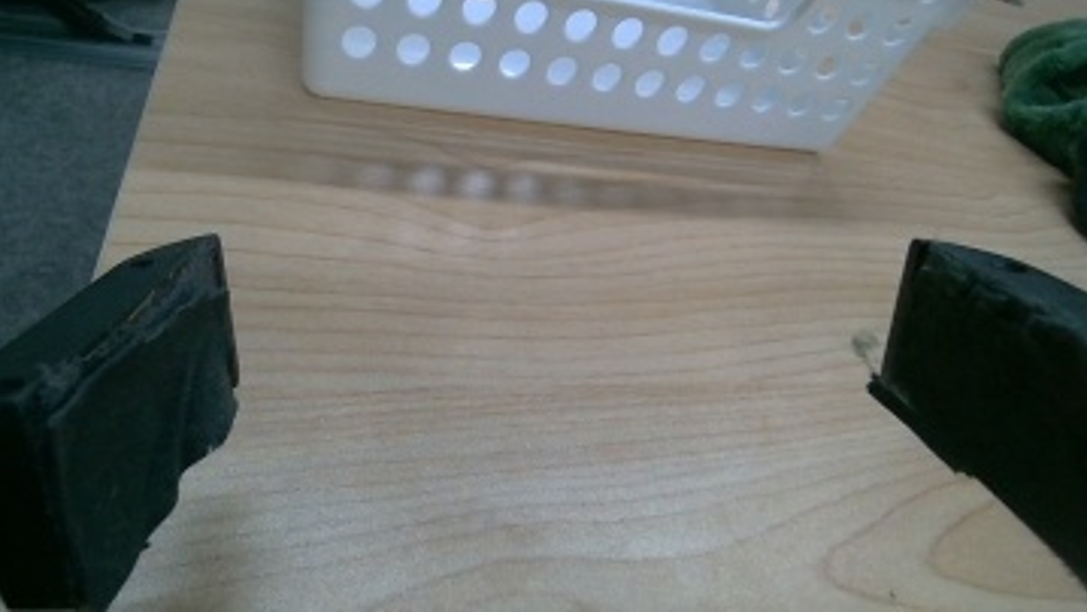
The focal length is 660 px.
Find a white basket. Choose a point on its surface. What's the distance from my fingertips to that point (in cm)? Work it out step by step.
Where the fingertips would meet: at (549, 260), depth ≈ 11.2 cm
White basket: at (501, 10), depth ≈ 17.9 cm
Ahead = object depth - fingertip depth = 17.9 - 11.2 = 6.7 cm
Right of the fingertips ≈ -0.7 cm
Down from the fingertips ≈ -6.7 cm
Distance = √(ahead² + right² + down²) = √(6.7² + (-0.7)² + (-6.7)²) = 9.5 cm
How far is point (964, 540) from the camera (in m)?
0.15
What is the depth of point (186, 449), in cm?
7.5
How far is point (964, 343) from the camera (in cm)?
7.6
